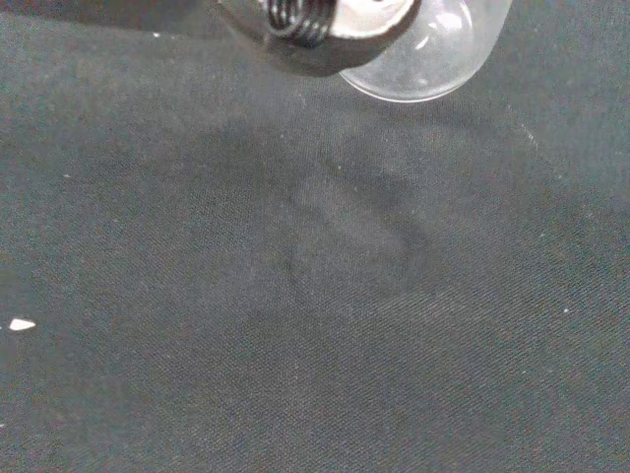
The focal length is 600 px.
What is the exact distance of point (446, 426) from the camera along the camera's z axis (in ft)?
0.519

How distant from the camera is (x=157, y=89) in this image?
0.639 ft

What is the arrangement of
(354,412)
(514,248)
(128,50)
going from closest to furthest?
(354,412)
(514,248)
(128,50)

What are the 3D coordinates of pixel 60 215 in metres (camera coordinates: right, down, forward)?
(-0.075, -0.006, 0.176)

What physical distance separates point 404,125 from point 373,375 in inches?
3.18

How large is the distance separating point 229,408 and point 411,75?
0.121 m

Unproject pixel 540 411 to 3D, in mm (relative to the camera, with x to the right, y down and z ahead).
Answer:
(59, 46, 161)

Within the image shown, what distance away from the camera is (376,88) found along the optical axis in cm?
19.9

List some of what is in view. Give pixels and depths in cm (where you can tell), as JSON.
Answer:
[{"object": "beaker", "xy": [433, 59]}, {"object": "woven black cloth", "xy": [315, 374], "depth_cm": 16.2}, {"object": "small white fleck", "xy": [20, 323], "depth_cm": 16.3}]

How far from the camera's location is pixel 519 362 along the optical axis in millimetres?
166

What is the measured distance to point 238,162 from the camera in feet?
0.609

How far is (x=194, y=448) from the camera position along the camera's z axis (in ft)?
0.503

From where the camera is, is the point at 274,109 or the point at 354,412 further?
the point at 274,109

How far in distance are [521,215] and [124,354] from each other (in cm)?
12.1

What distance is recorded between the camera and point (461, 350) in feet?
0.545

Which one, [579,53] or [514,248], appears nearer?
[514,248]

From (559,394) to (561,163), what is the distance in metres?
0.072

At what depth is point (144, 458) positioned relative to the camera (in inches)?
5.99
